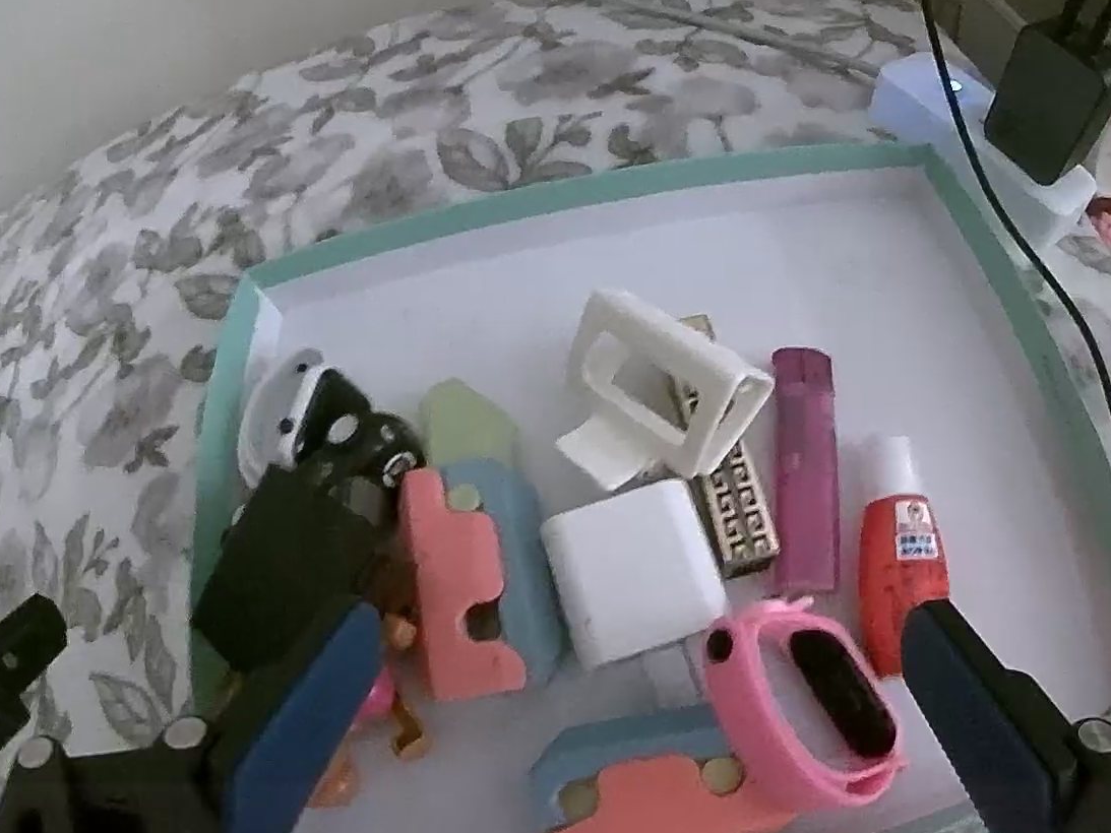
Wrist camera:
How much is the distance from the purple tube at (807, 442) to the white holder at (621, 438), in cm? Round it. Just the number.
6
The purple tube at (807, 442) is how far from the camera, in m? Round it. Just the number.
0.19
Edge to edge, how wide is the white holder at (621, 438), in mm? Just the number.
52
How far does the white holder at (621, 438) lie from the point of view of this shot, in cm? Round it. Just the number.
18
